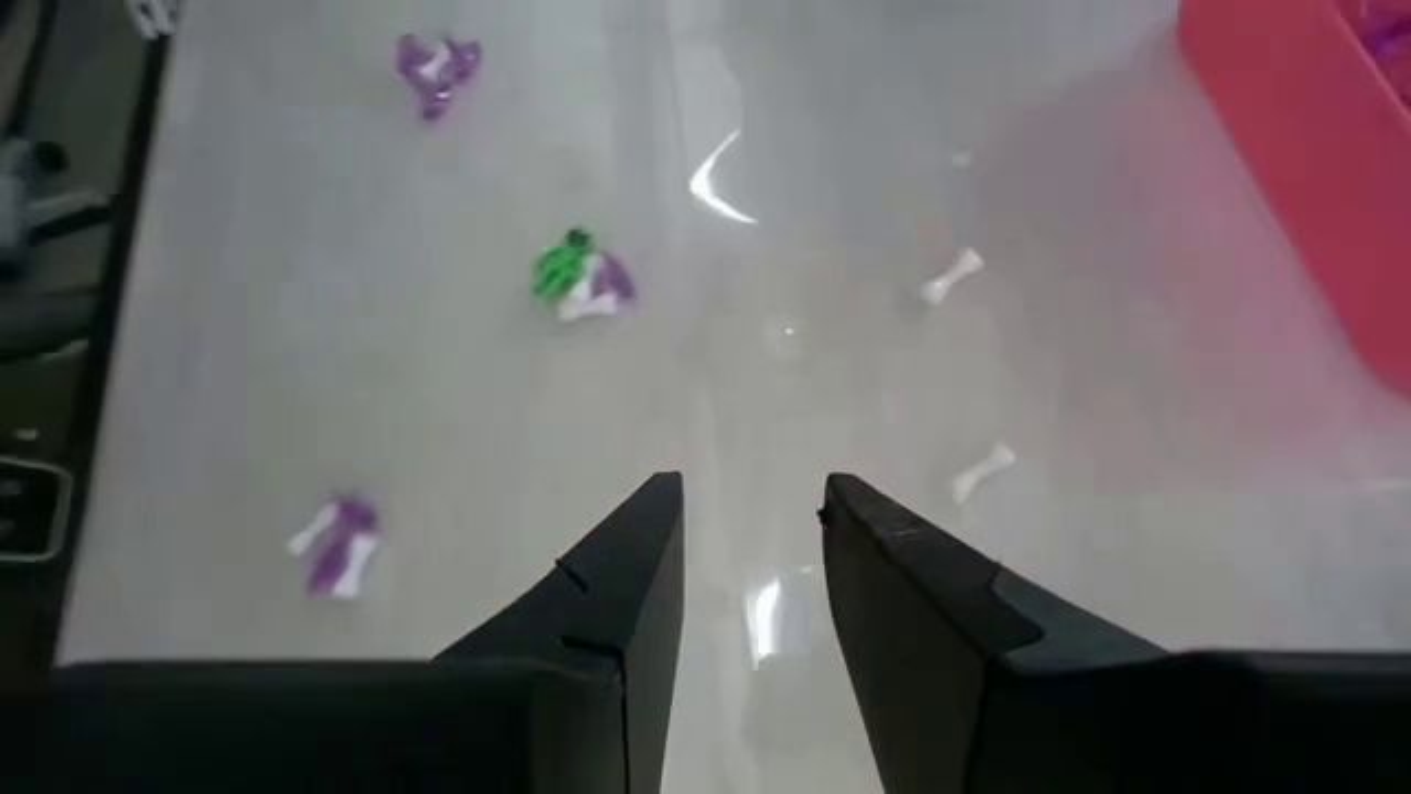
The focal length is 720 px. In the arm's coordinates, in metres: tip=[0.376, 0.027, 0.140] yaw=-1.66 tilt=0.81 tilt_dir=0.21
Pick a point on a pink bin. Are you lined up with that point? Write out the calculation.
Pink bin: pixel (1315, 113)
Spot straight below the gripper: (862, 609)
Gap right in the image ≈ 0.142 m
Gap up in the image ≈ 0.126 m
Image right, in the arm's axes = (cos(yaw), sin(yaw)) = (cos(-1.66), sin(-1.66)) = (-0.089, -0.996)
Image up, in the arm's axes = (-sin(yaw), cos(yaw)) = (0.996, -0.089)
Move = gap right × image right + gap up × image up = 0.142 × (-0.089, -0.996) + 0.126 × (0.996, -0.089) = (0.113, -0.153) m
Target = tip + move = (0.376, 0.027) + (0.113, -0.153) = (0.489, -0.126) m
Distance to move = √(0.113² + (-0.153)²) = 0.190 m
Lined up (within 0.02 m)? 0.190 ≥ 0.02, so no
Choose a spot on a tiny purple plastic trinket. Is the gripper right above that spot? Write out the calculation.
Tiny purple plastic trinket: pixel (437, 65)
Spot straight below the gripper: (862, 609)
Gap right in the image ≈ -0.188 m
Gap up in the image ≈ 0.270 m
Image right, in the arm's axes = (cos(yaw), sin(yaw)) = (cos(-1.66), sin(-1.66)) = (-0.089, -0.996)
Image up, in the arm's axes = (-sin(yaw), cos(yaw)) = (0.996, -0.089)
Move = gap right × image right + gap up × image up = -0.188 × (-0.089, -0.996) + 0.270 × (0.996, -0.089) = (0.286, 0.163) m
Target = tip + move = (0.376, 0.027) + (0.286, 0.163) = (0.662, 0.190) m
Distance to move = √(0.286² + 0.163²) = 0.329 m
Lined up (within 0.02 m)? 0.329 ≥ 0.02, so no
